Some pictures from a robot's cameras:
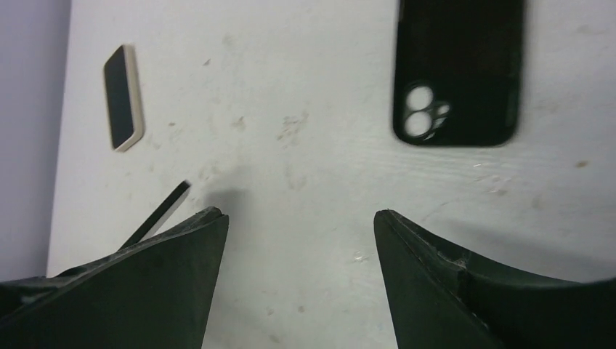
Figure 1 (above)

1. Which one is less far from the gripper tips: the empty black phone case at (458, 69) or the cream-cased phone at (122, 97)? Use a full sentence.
Of the cream-cased phone at (122, 97) and the empty black phone case at (458, 69), the fingertips are closer to the empty black phone case.
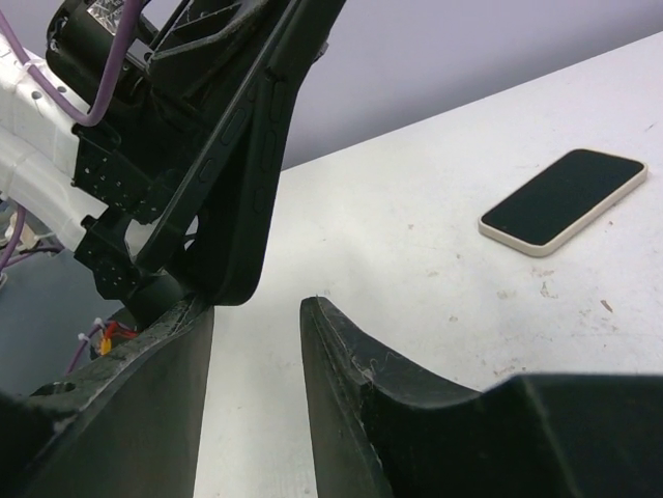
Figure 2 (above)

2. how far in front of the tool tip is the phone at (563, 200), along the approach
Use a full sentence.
Depth-wise, along the approach, the phone at (563, 200) lies in front of the fingers by 22.1 centimeters.
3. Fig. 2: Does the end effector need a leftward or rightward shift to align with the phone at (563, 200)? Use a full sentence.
The lateral correction needed for the phone at (563, 200) is to the right.
